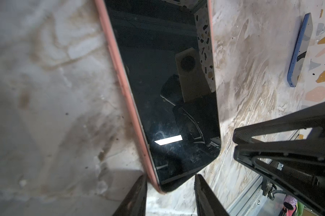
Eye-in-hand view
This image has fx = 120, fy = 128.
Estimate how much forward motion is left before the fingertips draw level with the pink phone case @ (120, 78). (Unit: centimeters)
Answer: 1.1 centimetres.
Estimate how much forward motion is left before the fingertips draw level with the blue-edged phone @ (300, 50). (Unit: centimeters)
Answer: 24.9 centimetres.
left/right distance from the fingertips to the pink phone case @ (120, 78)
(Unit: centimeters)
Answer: Left by 2.9 centimetres.
